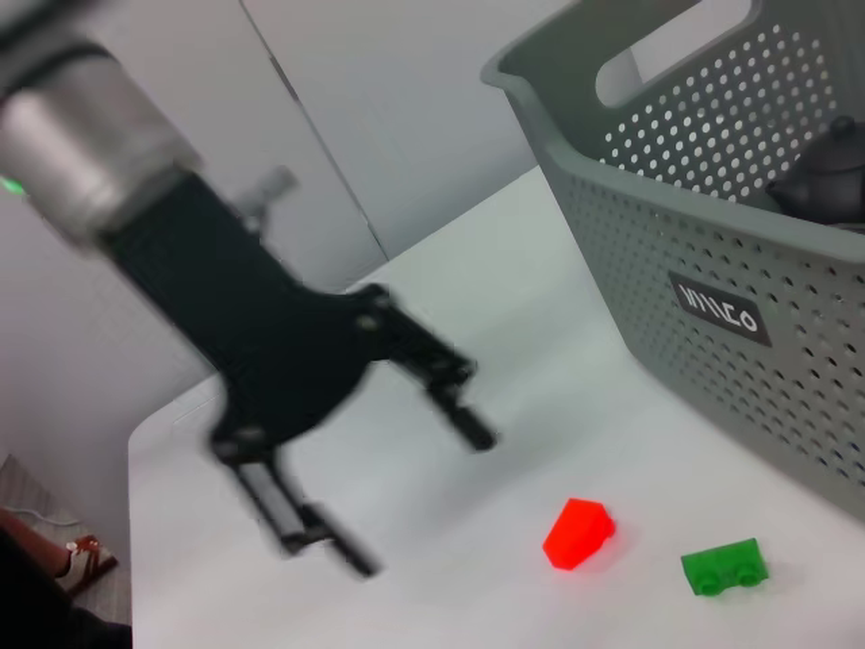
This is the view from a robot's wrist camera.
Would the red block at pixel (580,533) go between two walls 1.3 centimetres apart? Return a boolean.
False

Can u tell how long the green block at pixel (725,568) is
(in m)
0.031 metres

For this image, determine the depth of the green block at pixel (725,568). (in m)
0.342 metres

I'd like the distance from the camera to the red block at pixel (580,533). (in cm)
39.0 centimetres

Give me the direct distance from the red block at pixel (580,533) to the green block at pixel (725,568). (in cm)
7.0 centimetres

